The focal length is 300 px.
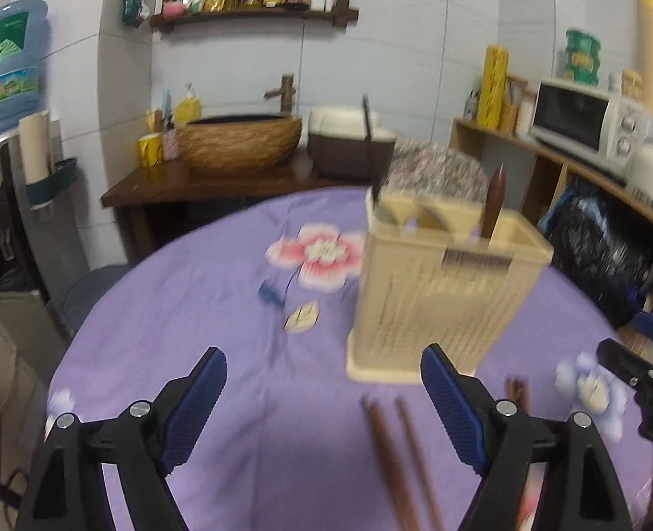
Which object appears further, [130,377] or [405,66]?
[405,66]

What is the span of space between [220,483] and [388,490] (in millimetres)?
125

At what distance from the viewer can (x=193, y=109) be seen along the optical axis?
89.0 cm

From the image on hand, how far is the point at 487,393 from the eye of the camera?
0.246 ft

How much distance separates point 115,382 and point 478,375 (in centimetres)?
36.6

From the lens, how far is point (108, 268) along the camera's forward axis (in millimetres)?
762

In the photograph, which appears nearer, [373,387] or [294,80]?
[373,387]

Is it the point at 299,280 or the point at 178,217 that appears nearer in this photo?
the point at 299,280

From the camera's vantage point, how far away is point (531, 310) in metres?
0.349

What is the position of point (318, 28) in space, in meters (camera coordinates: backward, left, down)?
(-0.844, 0.028, -0.896)

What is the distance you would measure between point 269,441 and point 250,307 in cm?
15.9

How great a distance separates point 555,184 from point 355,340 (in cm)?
111.8

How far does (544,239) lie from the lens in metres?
0.688

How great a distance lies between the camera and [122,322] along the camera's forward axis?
0.277 meters

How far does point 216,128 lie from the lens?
63.7 cm

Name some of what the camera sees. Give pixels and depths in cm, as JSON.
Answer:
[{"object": "purple table", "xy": [208, 313], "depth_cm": 30.7}, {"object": "utensil holder", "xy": [444, 294], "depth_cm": 19.5}]

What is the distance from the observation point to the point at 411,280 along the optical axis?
19.0cm

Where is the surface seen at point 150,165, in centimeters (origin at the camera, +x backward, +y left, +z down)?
(-85.6, 61.5, -35.1)
